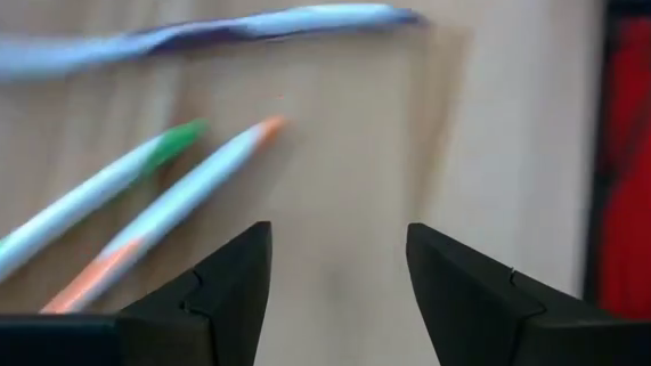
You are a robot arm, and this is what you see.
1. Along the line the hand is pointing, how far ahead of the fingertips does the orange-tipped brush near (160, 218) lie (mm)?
21mm
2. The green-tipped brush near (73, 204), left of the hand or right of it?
left
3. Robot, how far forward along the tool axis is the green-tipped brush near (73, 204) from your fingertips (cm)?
0.9cm
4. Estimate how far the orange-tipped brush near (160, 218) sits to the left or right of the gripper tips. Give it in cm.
6.1cm to the left
